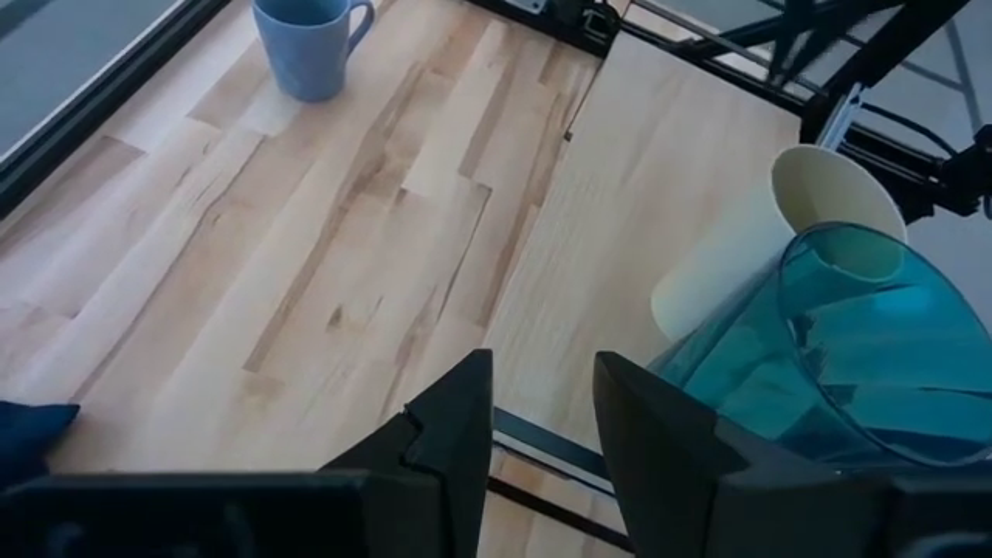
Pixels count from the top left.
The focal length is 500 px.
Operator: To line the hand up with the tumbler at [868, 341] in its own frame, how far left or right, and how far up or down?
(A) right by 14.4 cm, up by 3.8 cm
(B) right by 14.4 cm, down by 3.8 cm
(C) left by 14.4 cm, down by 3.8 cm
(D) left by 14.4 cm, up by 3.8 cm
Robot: (B)
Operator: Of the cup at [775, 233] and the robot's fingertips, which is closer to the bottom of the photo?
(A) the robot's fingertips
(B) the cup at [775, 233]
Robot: (A)
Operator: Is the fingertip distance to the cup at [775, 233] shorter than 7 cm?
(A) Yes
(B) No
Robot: (B)
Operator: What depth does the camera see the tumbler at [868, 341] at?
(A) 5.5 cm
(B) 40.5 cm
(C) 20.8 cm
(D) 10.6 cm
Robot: (C)
